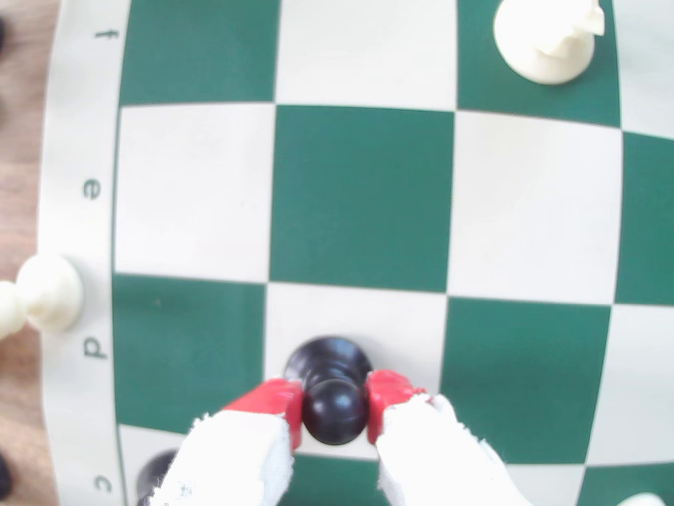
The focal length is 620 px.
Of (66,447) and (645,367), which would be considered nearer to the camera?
(645,367)

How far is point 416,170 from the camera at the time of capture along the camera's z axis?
0.123 meters

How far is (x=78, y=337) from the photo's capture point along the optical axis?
0.136 m

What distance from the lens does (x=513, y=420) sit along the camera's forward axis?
124 millimetres

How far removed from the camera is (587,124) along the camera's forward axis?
0.117 m

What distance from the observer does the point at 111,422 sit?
0.449 feet

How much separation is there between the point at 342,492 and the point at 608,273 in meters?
0.076

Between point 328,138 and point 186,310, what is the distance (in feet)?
0.159

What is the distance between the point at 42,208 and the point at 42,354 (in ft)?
0.122

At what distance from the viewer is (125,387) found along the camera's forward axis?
0.135m

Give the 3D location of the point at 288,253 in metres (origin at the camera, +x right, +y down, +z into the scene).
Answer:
(-0.010, 0.000, 0.128)

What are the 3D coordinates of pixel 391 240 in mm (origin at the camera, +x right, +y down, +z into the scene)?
(11, -3, 125)

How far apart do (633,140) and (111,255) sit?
0.394 ft

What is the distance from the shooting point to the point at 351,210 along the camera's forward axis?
12.5 centimetres

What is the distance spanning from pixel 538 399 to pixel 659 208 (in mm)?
50

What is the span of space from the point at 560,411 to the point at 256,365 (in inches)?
2.68

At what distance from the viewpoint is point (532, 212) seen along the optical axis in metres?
0.121

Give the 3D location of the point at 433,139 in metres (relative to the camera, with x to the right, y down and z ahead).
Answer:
(0.020, -0.023, 0.122)

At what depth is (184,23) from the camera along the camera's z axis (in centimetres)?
12.7

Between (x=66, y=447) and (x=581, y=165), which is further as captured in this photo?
(x=66, y=447)
